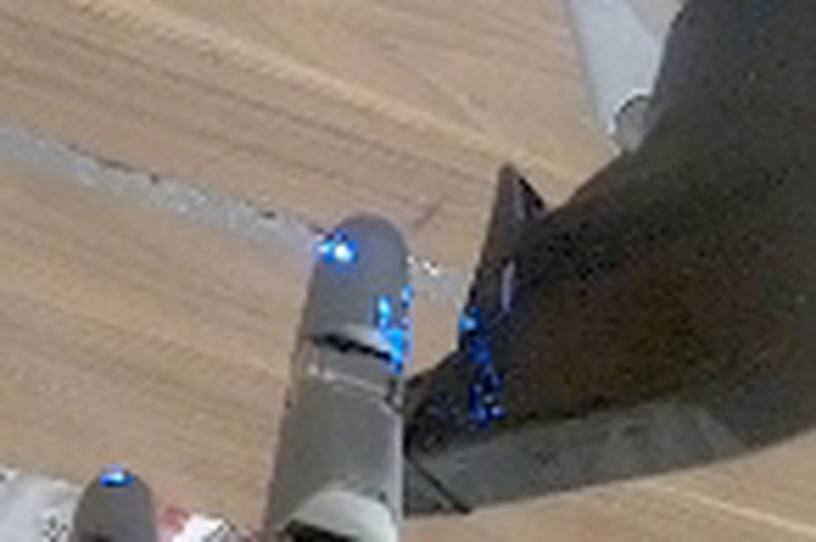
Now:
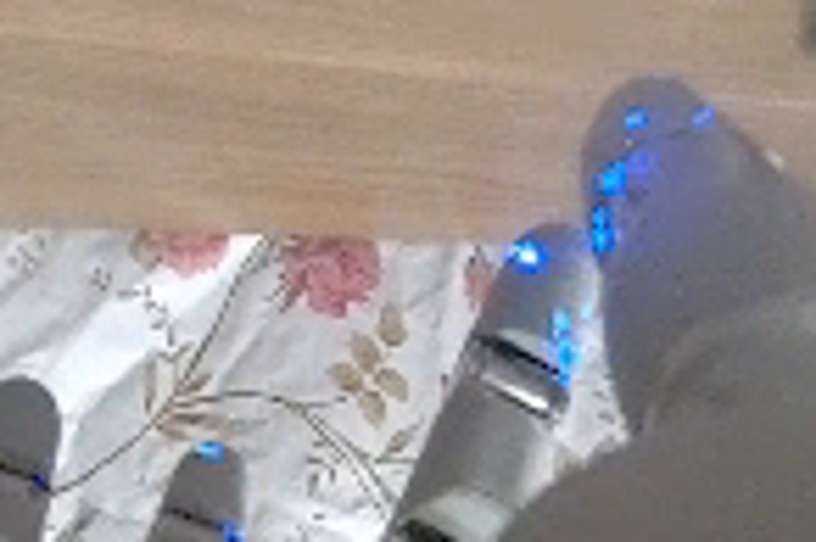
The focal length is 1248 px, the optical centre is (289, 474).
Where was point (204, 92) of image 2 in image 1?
[176, 380]
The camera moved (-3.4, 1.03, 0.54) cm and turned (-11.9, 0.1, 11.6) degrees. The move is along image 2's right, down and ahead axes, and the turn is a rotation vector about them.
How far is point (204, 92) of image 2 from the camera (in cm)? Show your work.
Same point in image 1: (176, 380)
Lens distortion: small, but non-square pixels can throw off triangulation
Depth by eye ≈ 54.0 cm
